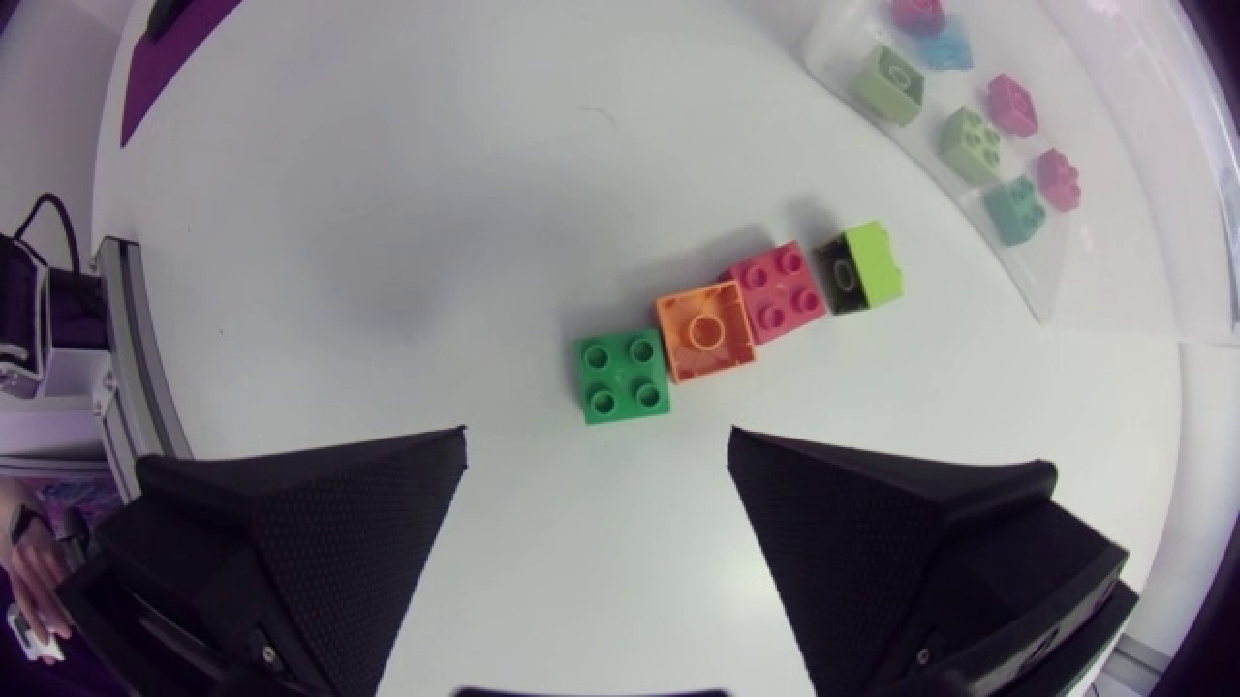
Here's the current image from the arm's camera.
Operator: check: width of the orange brick at 704,322 < 0.65 inches?
Robot: Nope.
Operator: The green brick at 622,370 less wide than 0.63 inches?
Robot: Nope.
Operator: Roughly how far is the orange brick at 704,322 from the green brick at 622,370 in the actual scene?
Robot: 1.4 inches.
